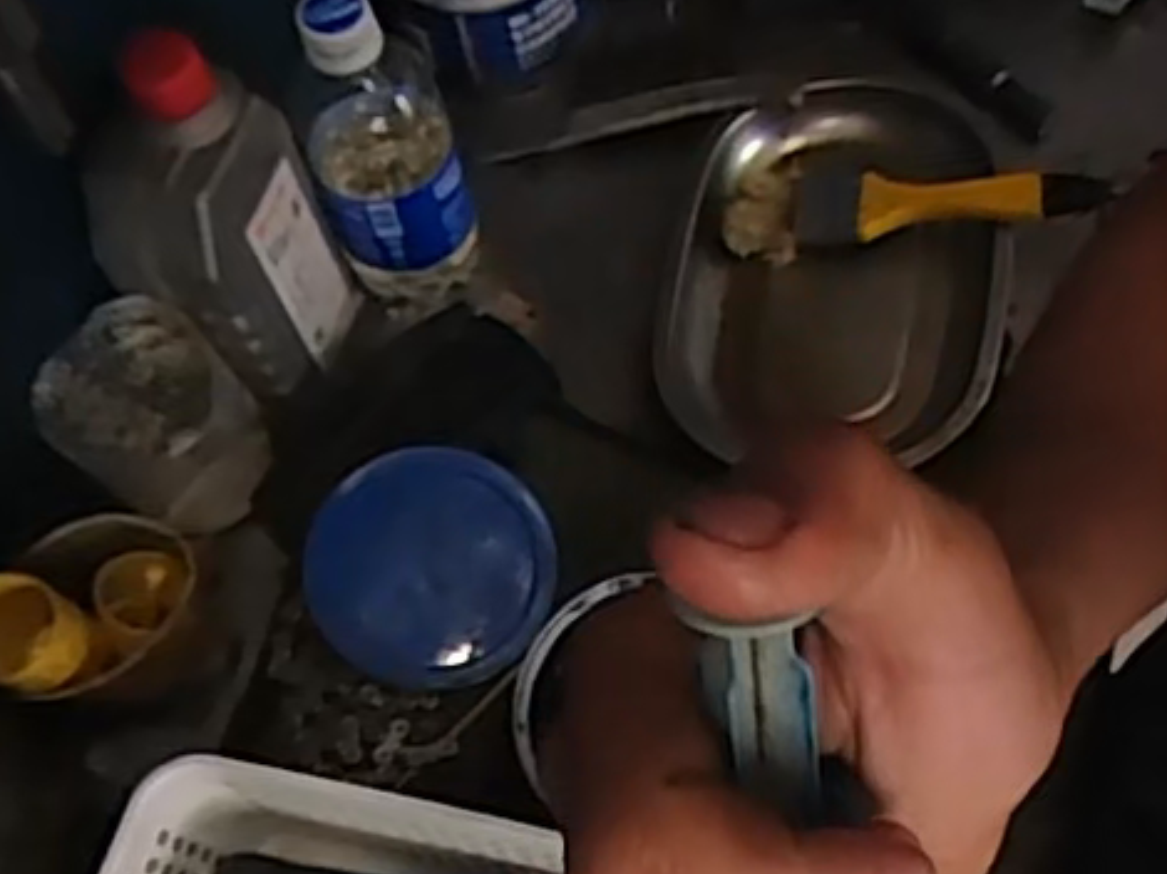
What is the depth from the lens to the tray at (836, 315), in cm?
69.4
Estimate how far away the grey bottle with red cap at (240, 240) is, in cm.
58.8
